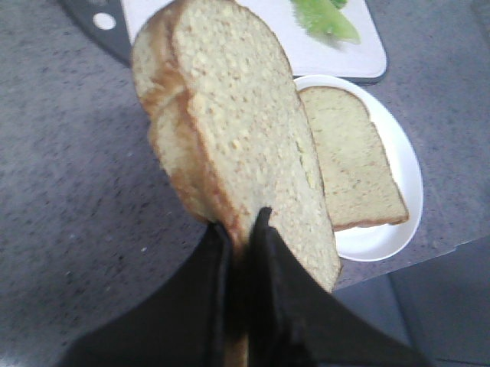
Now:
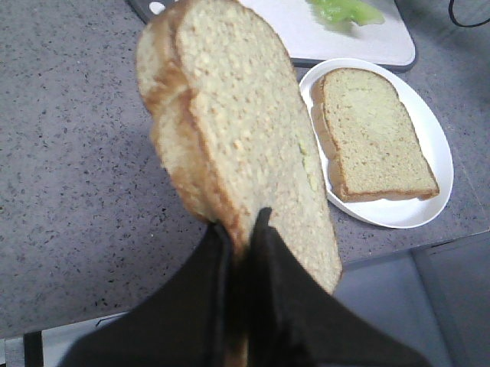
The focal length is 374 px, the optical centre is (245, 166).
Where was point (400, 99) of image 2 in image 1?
[370, 119]
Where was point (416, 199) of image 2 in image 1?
[385, 225]
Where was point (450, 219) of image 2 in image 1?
[418, 242]
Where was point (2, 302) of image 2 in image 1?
out of view
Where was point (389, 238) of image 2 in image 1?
[359, 267]
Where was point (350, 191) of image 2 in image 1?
hidden
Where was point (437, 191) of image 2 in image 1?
[407, 217]
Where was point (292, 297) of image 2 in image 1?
on the gripper
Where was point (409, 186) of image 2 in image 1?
[380, 214]
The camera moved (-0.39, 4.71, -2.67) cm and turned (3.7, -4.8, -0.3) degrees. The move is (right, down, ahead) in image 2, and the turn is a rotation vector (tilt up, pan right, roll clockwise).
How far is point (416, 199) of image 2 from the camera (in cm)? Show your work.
In image 1: (385, 225)
Lens distortion: small
Without the rotation = (385, 225) rotated by (-3.7, 4.8, 0.3) degrees = (424, 254)
Parallax in y = 254 − 199 = 55 px
Pixels from centre = 254 − 166 = 88 px
Depth = (focal length × move down − pixels from centre × move ahead) ÷ parallax = (374 × 4.71 − 88 × (-2.67)) ÷ 55 = (1761.54 − (-234.96)) ÷ 55 = 1996.5 ÷ 55 = 36.3 cm
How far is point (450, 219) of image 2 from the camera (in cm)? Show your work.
In image 1: (418, 242)
Lens distortion: small
Without the rotation = (418, 242) rotated by (-3.7, 4.8, 0.3) degrees = (460, 273)
Parallax in y = 273 − 219 = 54 px
Pixels from centre = 273 − 166 = 107 px
Depth = (focal length × move down − pixels from centre × move ahead) ÷ parallax = (374 × 4.71 − 107 × (-2.67)) ÷ 54 = (1761.54 − (-285.69)) ÷ 54 = 2047.23 ÷ 54 = 37.9 cm
